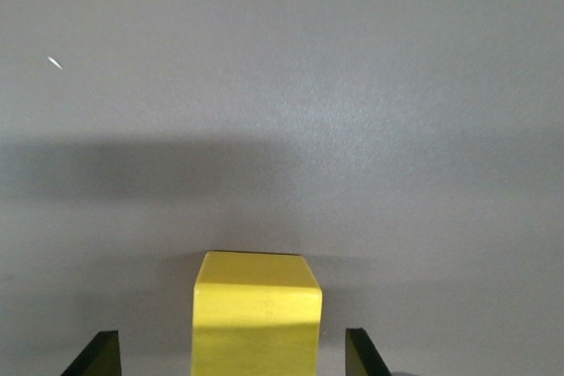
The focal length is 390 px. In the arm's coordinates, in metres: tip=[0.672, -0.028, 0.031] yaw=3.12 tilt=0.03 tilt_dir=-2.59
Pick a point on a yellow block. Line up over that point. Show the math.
Yellow block: pixel (257, 300)
Spot straight below the gripper: (232, 336)
Error right in the image: about 0.010 m
Error up in the image: about 0.022 m
Image right, in the arm's axes = (cos(yaw), sin(yaw)) = (cos(3.12), sin(3.12)) = (-1.000, 0.022)
Image up, in the arm's axes = (-sin(yaw), cos(yaw)) = (-0.022, -1.000)
Move = error right * image right + error up * image up = 0.010 * (-1.000, 0.022) + 0.022 * (-0.022, -1.000) = (-0.010, -0.022) m
Goal = tip + move = (0.672, -0.028) + (-0.010, -0.022) = (0.662, -0.050) m
Distance to move = sqrt((-0.010)^2 + (-0.022)^2) = 0.024 m
Lined up before moving (within 0.02 m)? 0.024 >= 0.02, so no
